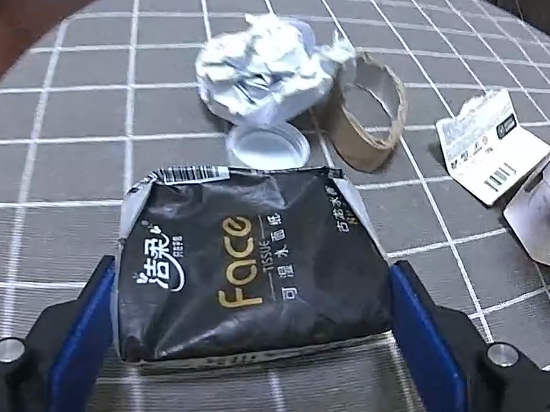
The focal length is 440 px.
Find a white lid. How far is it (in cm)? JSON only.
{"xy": [279, 146], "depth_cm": 17.5}
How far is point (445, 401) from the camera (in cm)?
7.0
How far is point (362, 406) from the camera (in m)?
0.12
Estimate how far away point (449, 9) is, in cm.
31.7
